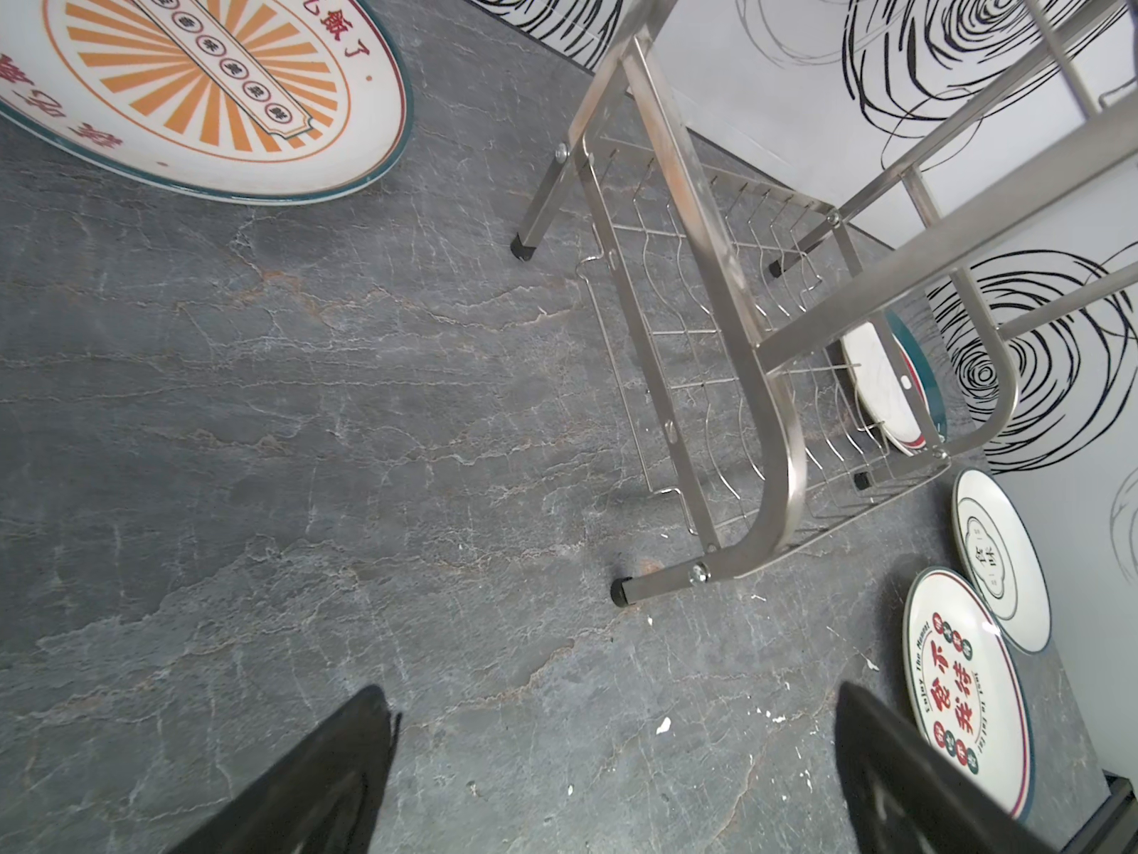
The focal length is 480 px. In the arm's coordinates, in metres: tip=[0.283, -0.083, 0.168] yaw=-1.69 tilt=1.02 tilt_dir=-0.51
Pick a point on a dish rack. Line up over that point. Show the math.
Dish rack: at (736, 297)
Where the gripper would land: (424, 692)
Offset right in the picture ≈ 0.066 m
Offset up in the picture ≈ 0.133 m
Picture right, in the arm's axes = (cos(yaw), sin(yaw)) = (cos(-1.69), sin(-1.69)) = (-0.119, -0.993)
Picture up, in the arm's axes = (-sin(yaw), cos(yaw)) = (0.993, -0.119)
Move = offset right · picture right + offset up · picture up = 0.066 · (-0.119, -0.993) + 0.133 · (0.993, -0.119) = (0.124, -0.081) m
Goal = tip + move = (0.283, -0.083) + (0.124, -0.081) = (0.407, -0.164) m
Length of the move = √(0.124² + (-0.081)²) = 0.148 m
Lined up before moving (within 0.02 m)? 0.148 ≥ 0.02, so no
